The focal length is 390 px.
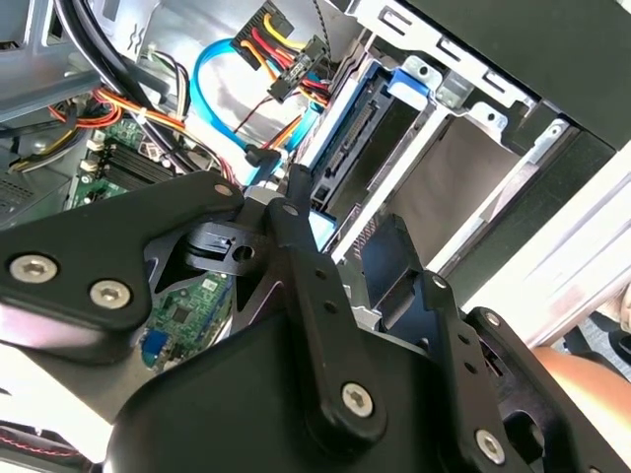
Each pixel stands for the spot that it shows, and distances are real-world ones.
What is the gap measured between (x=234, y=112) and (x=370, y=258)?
221 millimetres

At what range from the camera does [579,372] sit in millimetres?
388

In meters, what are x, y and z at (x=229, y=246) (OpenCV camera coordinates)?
(-0.024, 0.004, 0.108)

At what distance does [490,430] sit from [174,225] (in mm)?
76

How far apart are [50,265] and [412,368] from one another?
0.073m

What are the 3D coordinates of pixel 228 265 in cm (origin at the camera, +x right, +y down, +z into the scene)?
(-2.5, 0.9, 11.1)

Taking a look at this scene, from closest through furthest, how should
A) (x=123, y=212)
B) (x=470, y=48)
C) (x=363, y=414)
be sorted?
(x=363, y=414) → (x=123, y=212) → (x=470, y=48)

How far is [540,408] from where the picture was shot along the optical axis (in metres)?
0.097

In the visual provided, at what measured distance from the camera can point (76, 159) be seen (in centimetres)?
34.0

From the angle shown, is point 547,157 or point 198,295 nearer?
point 547,157

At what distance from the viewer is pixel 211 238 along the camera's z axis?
105mm

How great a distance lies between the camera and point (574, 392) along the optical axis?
374mm

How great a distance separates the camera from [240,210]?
0.111 m

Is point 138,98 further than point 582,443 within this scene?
Yes

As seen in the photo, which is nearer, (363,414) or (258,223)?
(363,414)

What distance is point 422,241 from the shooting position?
26.2cm

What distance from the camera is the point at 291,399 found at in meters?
0.066

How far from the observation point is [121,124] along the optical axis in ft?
1.028

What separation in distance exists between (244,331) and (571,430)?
0.078m

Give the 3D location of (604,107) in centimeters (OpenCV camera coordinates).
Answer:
(11.0, -4.8, 14.6)

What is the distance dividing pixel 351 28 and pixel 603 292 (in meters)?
0.364

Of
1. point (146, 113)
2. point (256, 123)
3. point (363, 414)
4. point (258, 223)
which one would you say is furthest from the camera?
point (256, 123)

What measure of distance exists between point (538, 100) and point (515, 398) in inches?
4.44
